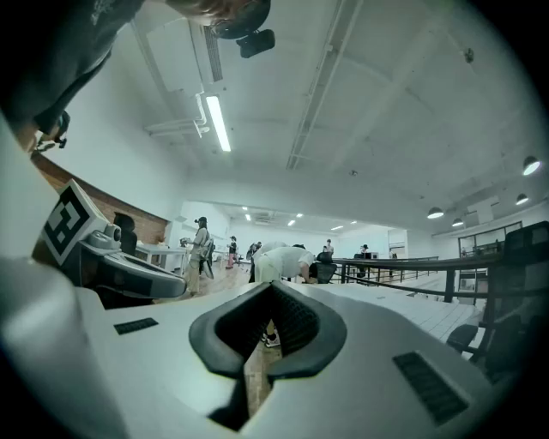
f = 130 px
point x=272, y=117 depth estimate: 2226 mm
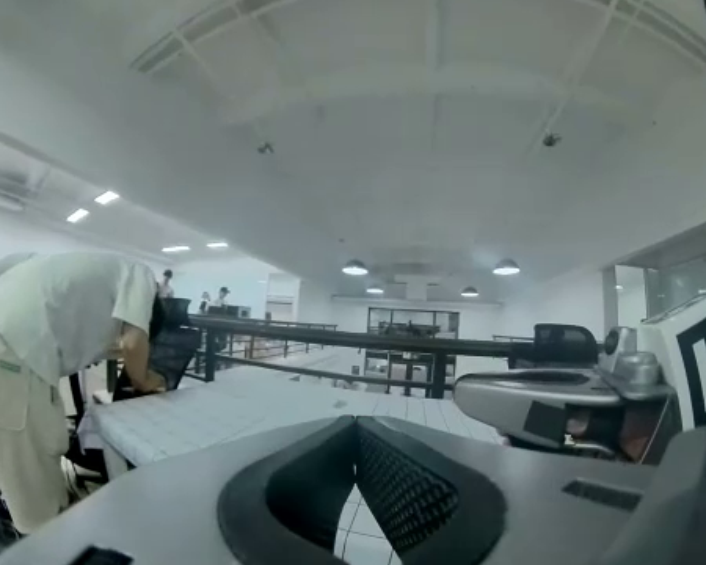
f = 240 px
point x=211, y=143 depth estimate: 2702 mm
